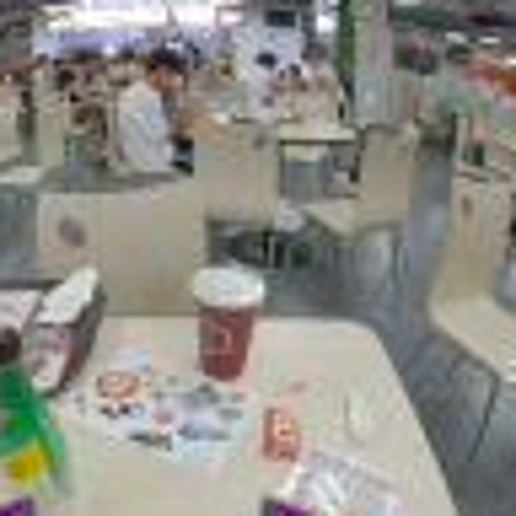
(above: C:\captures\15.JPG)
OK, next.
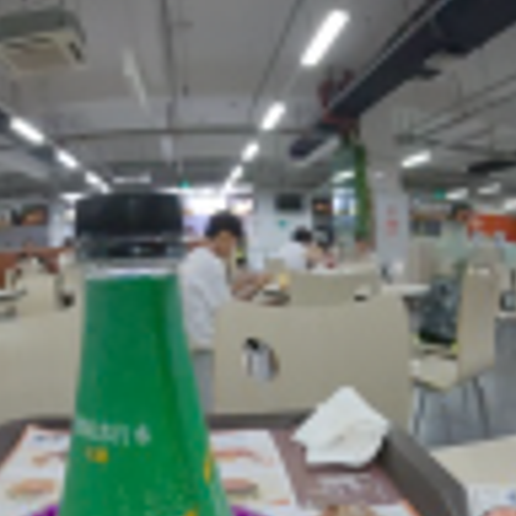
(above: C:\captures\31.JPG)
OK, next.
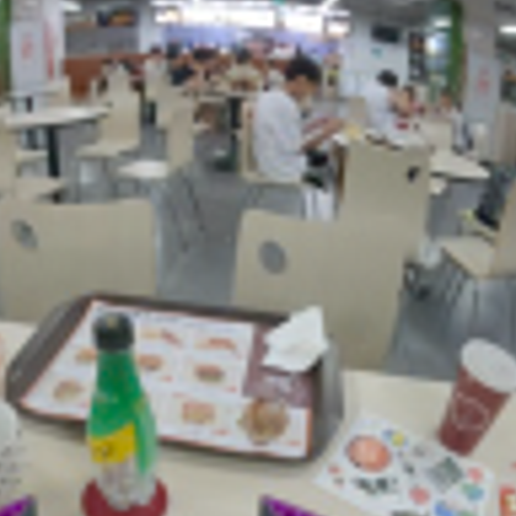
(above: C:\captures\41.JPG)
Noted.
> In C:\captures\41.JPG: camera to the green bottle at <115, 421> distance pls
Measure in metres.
0.34 m.
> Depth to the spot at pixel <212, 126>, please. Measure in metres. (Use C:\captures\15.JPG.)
1.78 m.
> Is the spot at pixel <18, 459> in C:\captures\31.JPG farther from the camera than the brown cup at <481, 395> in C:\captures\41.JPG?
Nope.
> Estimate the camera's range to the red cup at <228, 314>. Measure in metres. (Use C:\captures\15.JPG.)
0.55 m.
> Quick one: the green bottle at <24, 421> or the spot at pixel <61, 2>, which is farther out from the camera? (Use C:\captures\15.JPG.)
The spot at pixel <61, 2>.
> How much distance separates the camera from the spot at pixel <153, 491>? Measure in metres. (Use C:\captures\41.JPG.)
0.42 m.
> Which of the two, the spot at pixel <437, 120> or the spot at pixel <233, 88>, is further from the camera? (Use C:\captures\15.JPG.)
The spot at pixel <437, 120>.
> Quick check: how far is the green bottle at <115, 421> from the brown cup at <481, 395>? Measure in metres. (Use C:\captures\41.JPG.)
0.41 m.
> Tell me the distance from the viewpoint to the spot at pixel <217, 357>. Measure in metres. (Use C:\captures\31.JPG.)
0.65 m.
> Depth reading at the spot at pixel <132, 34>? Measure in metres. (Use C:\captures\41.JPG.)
7.08 m.
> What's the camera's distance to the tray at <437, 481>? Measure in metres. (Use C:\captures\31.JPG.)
0.32 m.
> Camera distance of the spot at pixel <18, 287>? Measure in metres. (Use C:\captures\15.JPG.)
0.75 m.
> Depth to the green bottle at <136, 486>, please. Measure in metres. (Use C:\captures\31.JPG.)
0.09 m.
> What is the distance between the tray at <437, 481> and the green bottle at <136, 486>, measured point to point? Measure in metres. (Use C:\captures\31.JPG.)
0.32 m.
